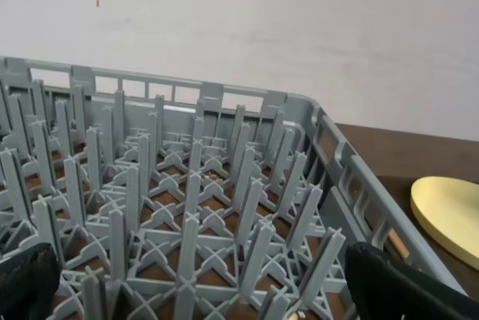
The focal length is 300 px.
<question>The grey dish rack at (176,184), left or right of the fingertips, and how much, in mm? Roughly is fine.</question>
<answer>Left 26mm</answer>
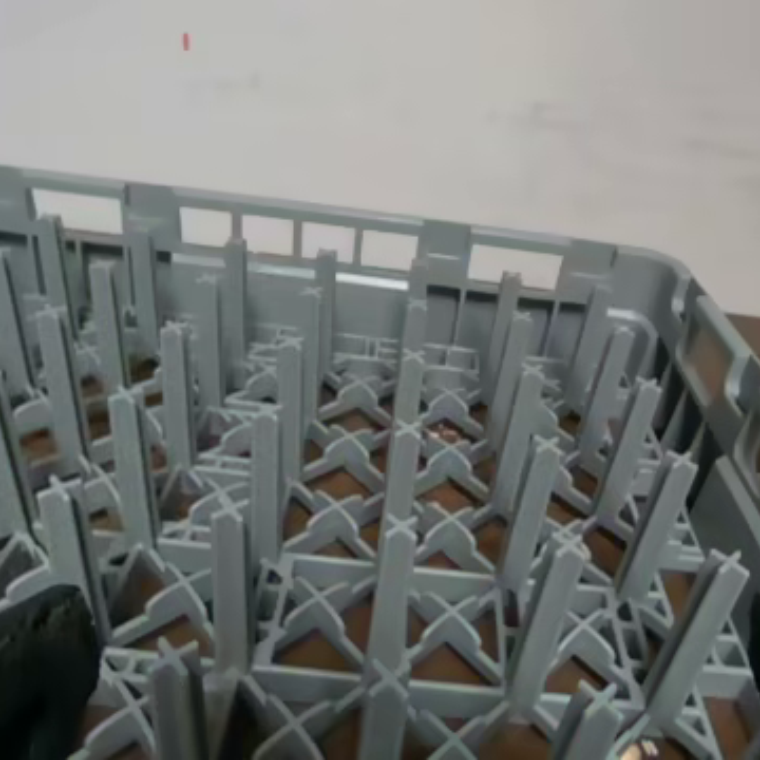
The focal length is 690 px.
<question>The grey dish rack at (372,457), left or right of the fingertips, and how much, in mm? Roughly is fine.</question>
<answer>Left 24mm</answer>
